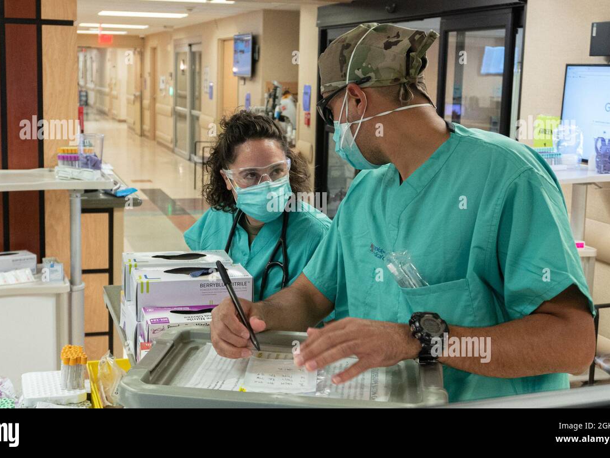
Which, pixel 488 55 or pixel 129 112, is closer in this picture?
pixel 488 55

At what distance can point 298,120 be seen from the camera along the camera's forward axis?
932 centimetres

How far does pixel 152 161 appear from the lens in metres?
14.3

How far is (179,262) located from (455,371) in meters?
0.96

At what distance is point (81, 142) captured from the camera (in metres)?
3.92

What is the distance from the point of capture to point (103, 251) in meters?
4.43

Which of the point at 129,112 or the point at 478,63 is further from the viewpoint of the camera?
the point at 129,112

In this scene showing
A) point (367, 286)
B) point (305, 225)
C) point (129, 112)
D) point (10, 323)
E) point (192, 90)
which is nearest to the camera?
point (367, 286)

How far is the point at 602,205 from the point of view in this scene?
452 centimetres

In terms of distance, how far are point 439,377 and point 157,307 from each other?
1017mm

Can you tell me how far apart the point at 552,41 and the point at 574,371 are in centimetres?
414

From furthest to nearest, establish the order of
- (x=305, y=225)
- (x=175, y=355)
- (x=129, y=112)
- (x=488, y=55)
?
(x=129, y=112)
(x=488, y=55)
(x=305, y=225)
(x=175, y=355)

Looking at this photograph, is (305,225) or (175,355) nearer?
(175,355)

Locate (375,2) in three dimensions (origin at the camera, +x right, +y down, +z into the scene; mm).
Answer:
(749, -2390, 7275)

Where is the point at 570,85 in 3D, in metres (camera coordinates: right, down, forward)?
(1.76, -0.95, 4.58)

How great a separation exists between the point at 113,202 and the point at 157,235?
11.5ft

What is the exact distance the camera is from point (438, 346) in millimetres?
1145

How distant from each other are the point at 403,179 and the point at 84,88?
34356 millimetres

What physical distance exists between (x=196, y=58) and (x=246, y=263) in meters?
12.8

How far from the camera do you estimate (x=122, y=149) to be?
1653cm

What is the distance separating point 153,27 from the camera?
51.6ft

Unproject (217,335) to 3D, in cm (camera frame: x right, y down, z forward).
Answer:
(-16, 19, 124)

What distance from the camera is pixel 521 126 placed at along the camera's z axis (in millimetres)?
5106
